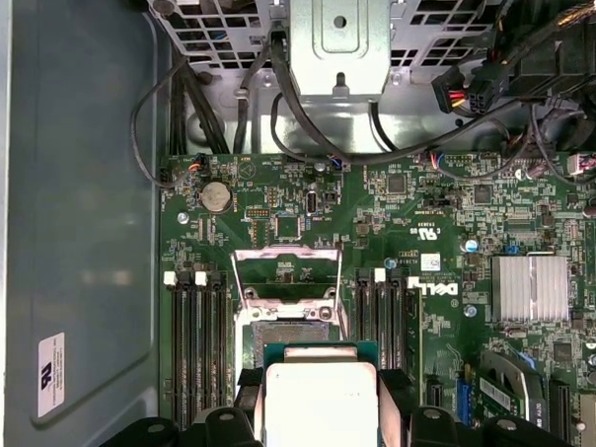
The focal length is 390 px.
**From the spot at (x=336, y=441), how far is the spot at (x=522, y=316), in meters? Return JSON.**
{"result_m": 0.170}

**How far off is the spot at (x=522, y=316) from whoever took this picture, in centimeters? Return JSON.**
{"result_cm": 24.8}

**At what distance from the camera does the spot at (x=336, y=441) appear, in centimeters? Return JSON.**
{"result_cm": 14.0}

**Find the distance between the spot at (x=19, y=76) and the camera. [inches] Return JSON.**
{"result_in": 5.1}

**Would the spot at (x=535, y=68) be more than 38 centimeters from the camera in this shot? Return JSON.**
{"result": false}

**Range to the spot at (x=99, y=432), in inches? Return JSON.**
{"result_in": 7.6}

